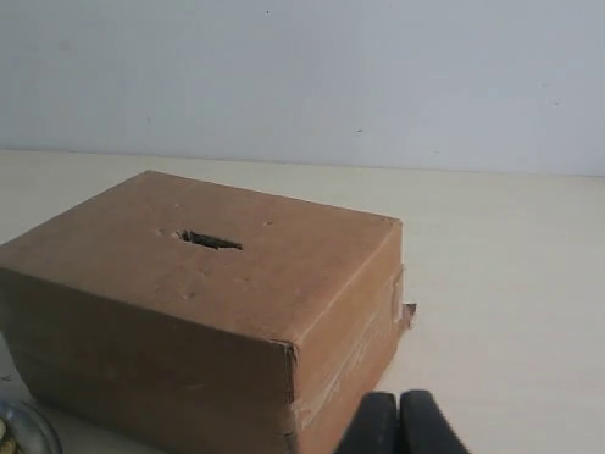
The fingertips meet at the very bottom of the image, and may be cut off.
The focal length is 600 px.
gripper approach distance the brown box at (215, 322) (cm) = 16
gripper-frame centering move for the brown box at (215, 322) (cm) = left by 8, down by 5
